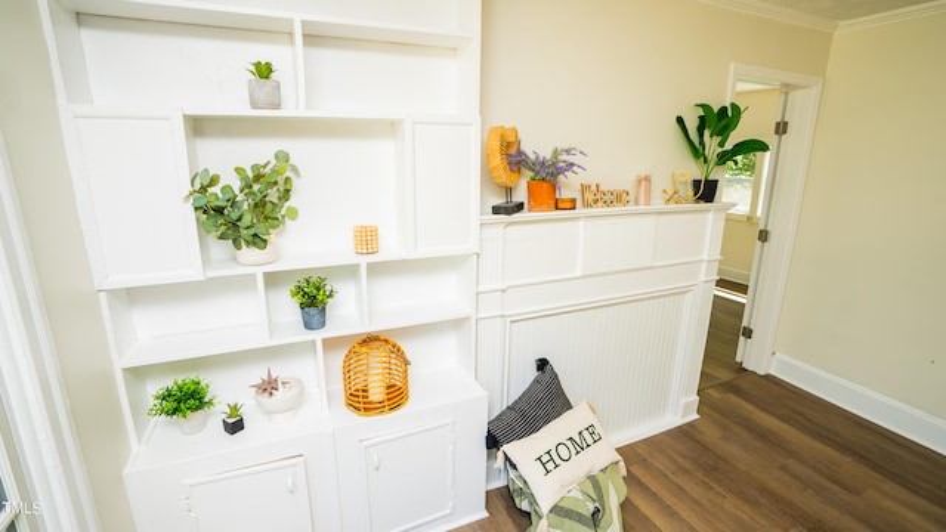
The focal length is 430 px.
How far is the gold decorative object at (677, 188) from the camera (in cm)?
244.9
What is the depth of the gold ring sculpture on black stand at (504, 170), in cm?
177.8
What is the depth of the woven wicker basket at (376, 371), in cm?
167.1
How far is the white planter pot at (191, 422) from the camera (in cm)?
151.6
